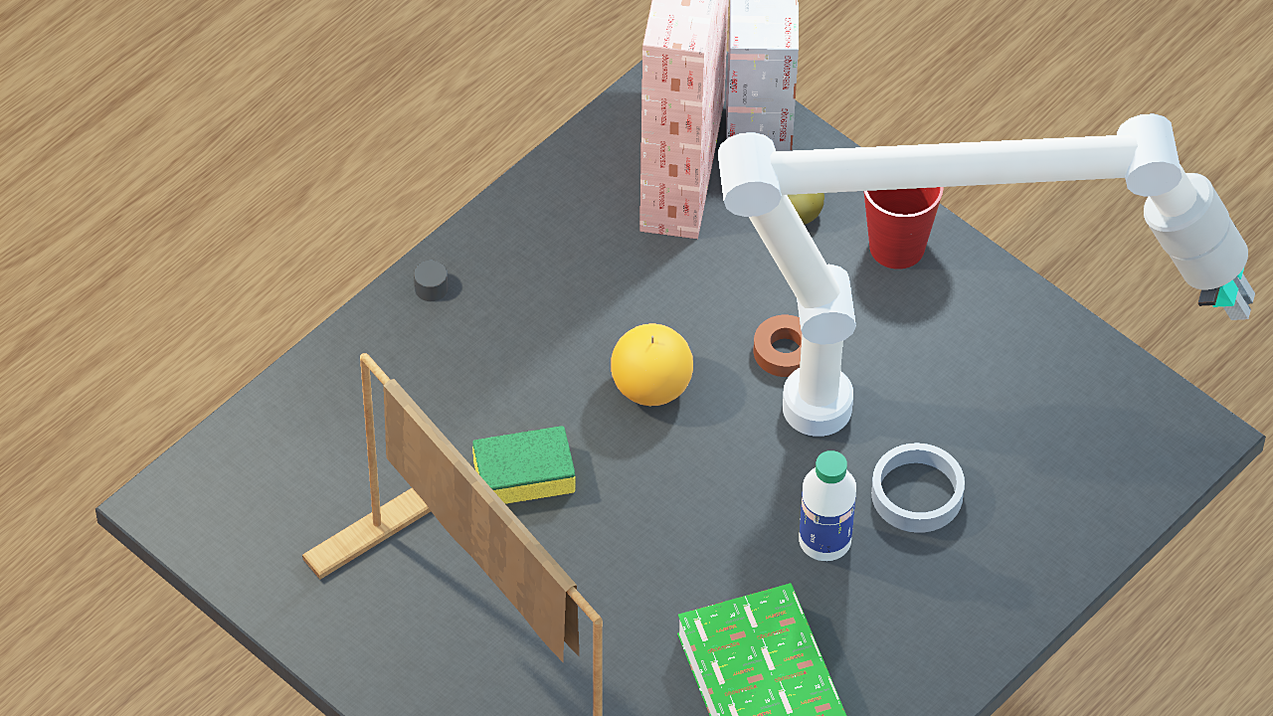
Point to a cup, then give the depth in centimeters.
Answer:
(900, 224), 422.8 centimeters

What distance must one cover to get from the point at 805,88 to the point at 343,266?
25.50 inches

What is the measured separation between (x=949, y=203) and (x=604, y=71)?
48.4 cm

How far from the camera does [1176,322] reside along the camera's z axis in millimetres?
5084

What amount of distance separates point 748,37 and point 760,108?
0.100m

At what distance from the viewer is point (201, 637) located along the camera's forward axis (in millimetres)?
4807

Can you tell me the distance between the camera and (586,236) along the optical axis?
14.205ft

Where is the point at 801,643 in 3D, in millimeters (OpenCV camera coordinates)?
(159, 277, 3998)

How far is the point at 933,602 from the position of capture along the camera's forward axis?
4.069 m

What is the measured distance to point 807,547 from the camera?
13.422 feet

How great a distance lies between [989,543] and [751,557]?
0.238 meters

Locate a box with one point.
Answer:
(763,70)

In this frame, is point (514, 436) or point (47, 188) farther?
point (47, 188)

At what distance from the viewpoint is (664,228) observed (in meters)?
4.322

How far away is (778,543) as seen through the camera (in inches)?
161.73

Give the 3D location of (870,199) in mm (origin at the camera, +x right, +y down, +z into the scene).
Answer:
(240, -162, 4228)

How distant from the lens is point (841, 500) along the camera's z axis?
4019 mm

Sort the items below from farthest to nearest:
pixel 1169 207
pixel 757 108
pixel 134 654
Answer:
pixel 134 654, pixel 757 108, pixel 1169 207

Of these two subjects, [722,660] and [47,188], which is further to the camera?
[47,188]
